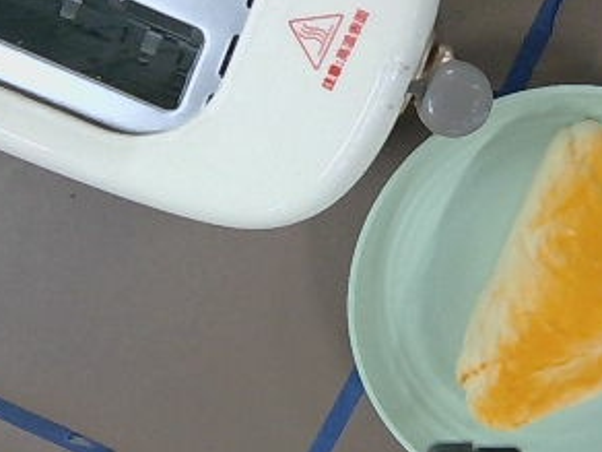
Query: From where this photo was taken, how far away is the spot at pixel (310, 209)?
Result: The depth is 29.1 cm.
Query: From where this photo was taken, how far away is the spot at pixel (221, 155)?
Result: The depth is 28.5 cm.
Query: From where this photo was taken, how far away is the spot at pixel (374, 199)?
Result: The depth is 44.2 cm.
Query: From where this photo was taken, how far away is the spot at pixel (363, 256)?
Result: The depth is 42.6 cm.
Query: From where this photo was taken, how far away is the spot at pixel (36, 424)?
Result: The depth is 48.5 cm.
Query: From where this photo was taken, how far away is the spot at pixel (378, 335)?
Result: The depth is 44.3 cm.
